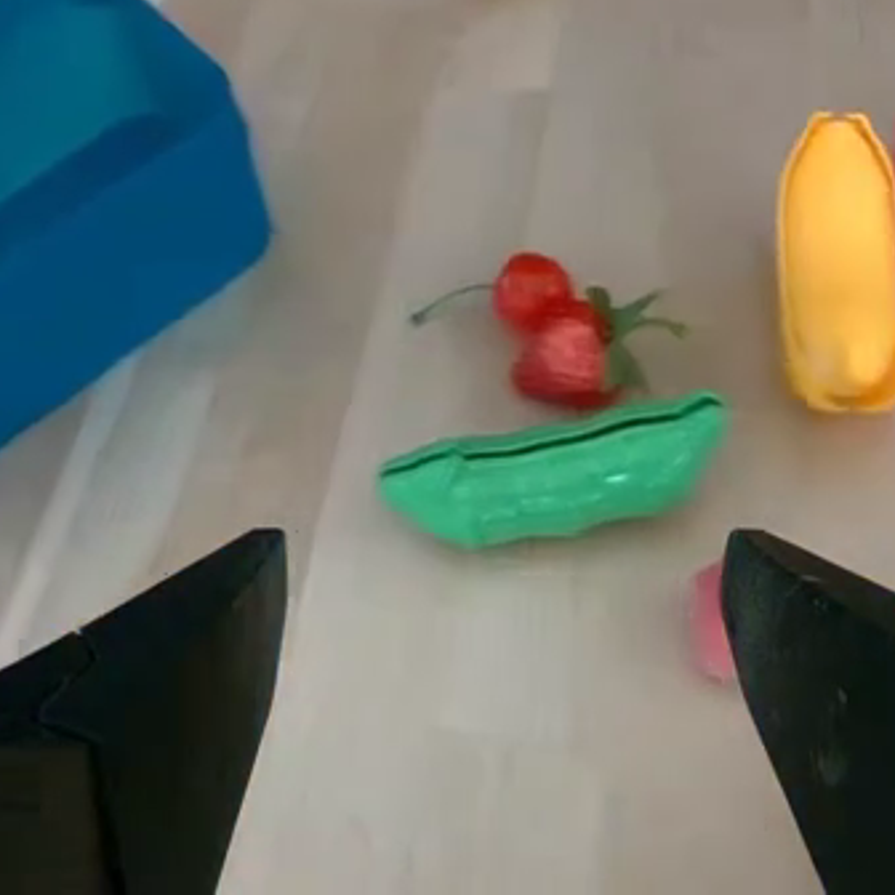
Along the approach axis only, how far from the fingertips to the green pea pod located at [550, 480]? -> 108 millimetres
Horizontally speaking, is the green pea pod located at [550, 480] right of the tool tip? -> yes
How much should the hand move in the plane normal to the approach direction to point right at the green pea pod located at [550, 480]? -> 20 millimetres right, 34 millimetres down
